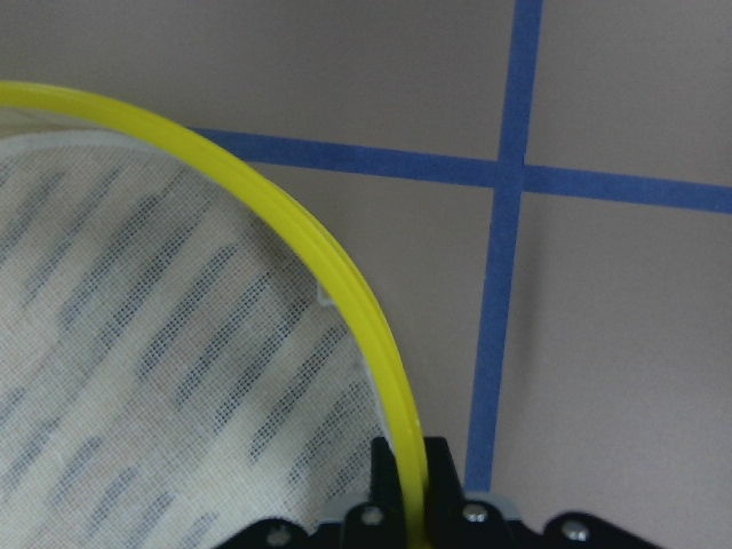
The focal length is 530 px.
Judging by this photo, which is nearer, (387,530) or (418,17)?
(387,530)

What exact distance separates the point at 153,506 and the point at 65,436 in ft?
0.114

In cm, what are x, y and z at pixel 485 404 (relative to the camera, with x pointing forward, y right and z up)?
(19.3, 4.1, -4.9)

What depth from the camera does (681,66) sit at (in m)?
0.191

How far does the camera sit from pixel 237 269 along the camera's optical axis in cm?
16.1

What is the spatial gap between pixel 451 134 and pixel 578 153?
47 mm

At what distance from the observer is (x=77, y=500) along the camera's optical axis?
0.163 m

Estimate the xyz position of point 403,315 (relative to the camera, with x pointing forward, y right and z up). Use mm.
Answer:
(192, 11, -16)

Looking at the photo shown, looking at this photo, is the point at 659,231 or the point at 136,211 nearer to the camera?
the point at 136,211

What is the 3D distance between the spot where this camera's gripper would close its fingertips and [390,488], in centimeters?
3.4

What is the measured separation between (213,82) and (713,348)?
20.6 centimetres

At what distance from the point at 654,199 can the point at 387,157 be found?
9.8cm

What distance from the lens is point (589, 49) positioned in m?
0.190

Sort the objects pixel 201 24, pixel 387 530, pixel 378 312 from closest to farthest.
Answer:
pixel 387 530 < pixel 378 312 < pixel 201 24

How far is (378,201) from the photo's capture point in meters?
0.191

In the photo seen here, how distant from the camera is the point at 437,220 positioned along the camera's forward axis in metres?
0.191

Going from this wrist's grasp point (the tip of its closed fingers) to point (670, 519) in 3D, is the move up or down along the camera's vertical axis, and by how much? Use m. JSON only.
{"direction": "down", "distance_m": 0.032}

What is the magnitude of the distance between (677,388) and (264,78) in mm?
188

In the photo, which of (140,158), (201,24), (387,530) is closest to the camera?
(387,530)

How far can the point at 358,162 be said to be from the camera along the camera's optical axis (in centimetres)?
19.1

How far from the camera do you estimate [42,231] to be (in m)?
0.160

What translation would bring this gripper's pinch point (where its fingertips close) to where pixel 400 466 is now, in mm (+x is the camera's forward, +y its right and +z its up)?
(-33, -4, 13)

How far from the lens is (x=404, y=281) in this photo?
0.192 m

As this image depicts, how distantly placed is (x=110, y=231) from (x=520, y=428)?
15.4 cm

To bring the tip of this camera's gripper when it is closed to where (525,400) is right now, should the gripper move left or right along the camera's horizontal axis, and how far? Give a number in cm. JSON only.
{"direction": "right", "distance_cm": 4.5}

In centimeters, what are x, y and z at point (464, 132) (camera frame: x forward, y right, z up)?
(19.1, 3.3, 5.0)

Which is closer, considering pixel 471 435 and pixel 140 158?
pixel 140 158
